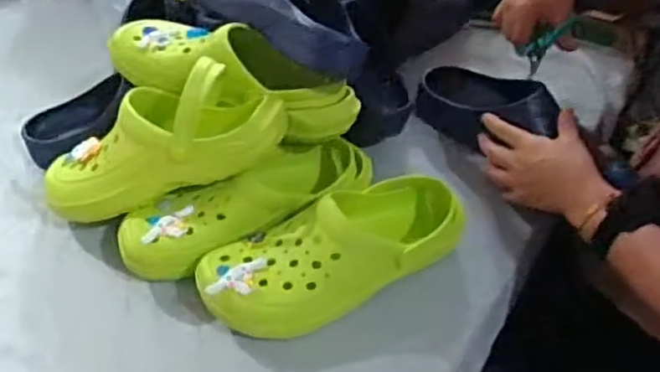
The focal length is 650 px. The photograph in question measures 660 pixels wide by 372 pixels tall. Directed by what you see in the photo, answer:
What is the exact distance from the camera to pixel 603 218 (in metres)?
0.611

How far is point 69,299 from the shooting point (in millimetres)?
654

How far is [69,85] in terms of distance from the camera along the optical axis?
0.878 m

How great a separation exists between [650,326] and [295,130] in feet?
1.307

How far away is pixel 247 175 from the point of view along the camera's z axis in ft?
2.134

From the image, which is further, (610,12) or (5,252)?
(610,12)

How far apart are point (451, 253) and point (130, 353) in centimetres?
32.7

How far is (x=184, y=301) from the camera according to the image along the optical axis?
65.3 cm

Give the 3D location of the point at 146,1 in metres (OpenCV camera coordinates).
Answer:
(-0.250, -0.252, 0.887)

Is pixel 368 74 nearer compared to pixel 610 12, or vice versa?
pixel 368 74

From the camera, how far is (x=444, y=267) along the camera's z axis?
2.157ft

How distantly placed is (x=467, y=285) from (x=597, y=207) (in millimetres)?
147

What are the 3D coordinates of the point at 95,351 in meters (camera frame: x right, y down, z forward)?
(-0.223, 0.157, 0.615)

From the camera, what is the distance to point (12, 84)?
0.896 m

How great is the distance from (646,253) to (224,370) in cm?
39.3

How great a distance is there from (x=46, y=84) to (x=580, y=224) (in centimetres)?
70.3

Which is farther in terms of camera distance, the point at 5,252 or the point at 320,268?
the point at 5,252

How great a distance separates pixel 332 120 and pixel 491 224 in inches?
8.10

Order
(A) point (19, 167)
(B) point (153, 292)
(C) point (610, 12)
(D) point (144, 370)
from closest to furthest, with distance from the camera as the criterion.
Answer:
(D) point (144, 370) < (B) point (153, 292) < (A) point (19, 167) < (C) point (610, 12)

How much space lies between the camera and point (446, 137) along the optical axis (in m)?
0.796

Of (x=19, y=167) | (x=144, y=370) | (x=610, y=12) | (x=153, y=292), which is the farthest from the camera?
(x=610, y=12)

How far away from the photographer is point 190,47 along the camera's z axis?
701 millimetres

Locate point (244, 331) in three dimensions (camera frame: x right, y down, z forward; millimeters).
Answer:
(-79, 134, 600)
